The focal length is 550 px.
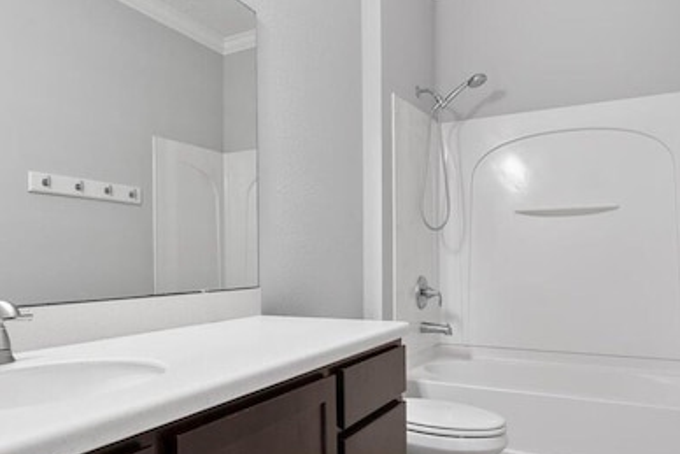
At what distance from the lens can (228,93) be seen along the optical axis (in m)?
1.75

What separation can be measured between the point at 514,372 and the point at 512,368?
0.02 m

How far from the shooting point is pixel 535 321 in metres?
3.04

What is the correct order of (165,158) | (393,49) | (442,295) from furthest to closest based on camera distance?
(442,295)
(393,49)
(165,158)

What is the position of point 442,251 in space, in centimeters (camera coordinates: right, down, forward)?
(61, 15, 330)

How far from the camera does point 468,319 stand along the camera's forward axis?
126 inches

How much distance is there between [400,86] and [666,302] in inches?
67.4

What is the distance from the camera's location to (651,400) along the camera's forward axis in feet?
8.35

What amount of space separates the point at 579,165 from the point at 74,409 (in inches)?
114

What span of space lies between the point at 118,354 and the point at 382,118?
1.80m

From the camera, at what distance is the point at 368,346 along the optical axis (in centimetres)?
133

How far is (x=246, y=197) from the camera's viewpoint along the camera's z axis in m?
1.79

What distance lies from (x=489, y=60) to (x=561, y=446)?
2.13 m

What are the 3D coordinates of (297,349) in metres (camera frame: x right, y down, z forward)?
(-0.09, 0.25, 1.10)

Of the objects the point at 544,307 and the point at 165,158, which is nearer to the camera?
the point at 165,158

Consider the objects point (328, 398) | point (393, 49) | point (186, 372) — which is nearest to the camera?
point (186, 372)

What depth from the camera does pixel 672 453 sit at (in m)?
2.14

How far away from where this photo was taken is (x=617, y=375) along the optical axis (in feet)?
9.08

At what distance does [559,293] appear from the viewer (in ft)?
9.86

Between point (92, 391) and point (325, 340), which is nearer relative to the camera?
point (92, 391)

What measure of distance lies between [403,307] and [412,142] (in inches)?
34.2

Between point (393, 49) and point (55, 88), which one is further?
point (393, 49)

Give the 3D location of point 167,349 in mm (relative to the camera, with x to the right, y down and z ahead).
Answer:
(-364, 259, 1124)
